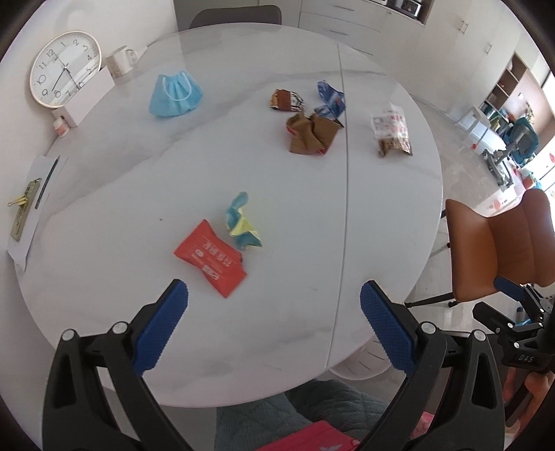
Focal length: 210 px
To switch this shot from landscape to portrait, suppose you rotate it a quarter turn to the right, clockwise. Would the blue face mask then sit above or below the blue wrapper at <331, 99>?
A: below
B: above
B
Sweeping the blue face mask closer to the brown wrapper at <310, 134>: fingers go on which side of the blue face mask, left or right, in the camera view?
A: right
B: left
B
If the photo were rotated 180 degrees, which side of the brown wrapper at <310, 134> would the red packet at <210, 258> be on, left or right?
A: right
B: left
A
